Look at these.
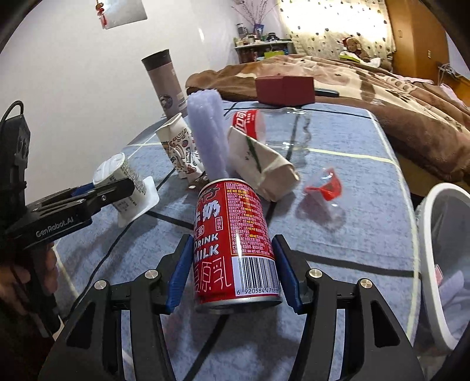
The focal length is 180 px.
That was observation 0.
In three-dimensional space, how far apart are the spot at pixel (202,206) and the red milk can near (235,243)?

4 centimetres

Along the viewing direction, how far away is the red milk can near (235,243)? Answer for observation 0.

9 centimetres

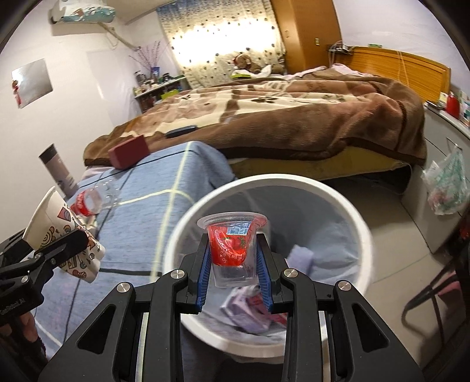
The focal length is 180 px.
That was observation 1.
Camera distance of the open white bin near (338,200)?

20 centimetres

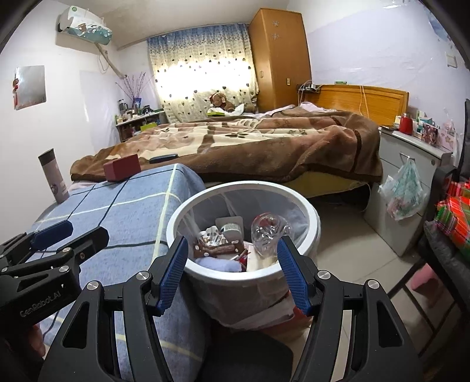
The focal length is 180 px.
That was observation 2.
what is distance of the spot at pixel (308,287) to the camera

7 centimetres

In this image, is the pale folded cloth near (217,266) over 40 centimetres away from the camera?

no

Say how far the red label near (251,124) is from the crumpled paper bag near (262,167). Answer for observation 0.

7 centimetres

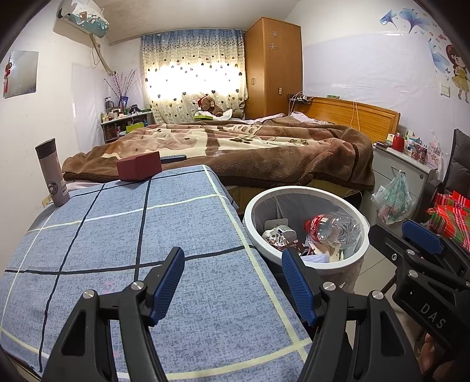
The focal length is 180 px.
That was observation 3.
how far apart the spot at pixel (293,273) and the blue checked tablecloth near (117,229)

31 centimetres

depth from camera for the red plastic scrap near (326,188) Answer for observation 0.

15 centimetres

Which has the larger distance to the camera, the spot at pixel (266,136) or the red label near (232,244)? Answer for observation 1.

the spot at pixel (266,136)

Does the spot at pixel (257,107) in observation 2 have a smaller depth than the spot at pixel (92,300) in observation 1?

no

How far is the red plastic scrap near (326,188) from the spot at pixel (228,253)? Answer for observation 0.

12 centimetres

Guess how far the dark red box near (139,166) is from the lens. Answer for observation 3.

43 centimetres

